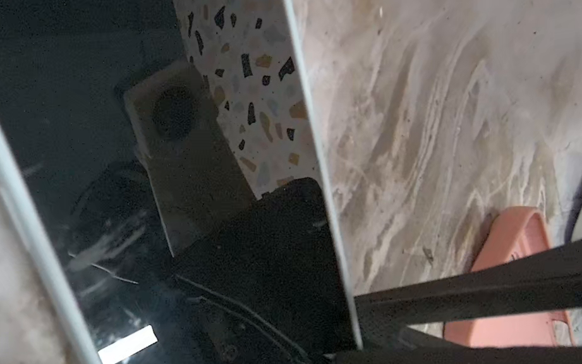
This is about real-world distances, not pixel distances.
Straight-line distance, the spot at [466, 208] to the spot at [509, 11]: 8 cm.
The estimated depth of the spot at [385, 62] from the camera is 16 cm.
In this photo, of the spot at [408, 207] and the spot at [343, 322], the more distant one is the spot at [408, 207].
In the real scene, the spot at [385, 62] and the spot at [408, 207] are separated by 5 cm, point to point.
